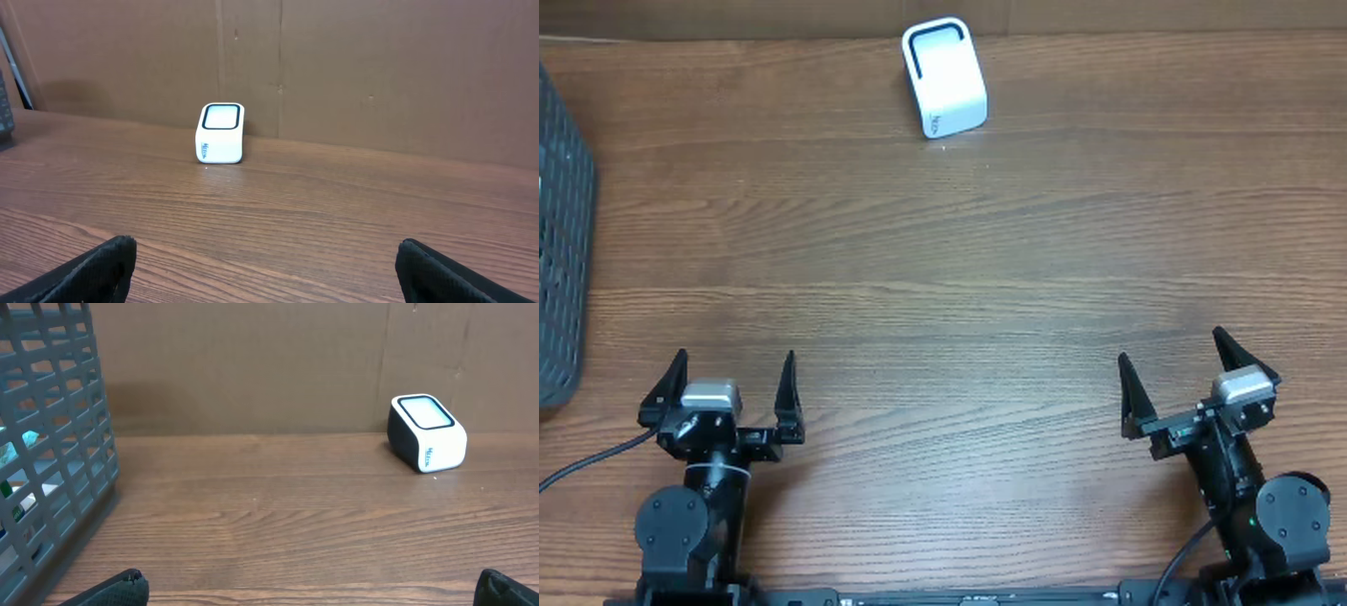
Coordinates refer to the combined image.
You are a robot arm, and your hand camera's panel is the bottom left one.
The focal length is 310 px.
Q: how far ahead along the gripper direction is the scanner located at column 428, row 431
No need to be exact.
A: 15 inches
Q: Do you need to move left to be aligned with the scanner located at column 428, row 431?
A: No
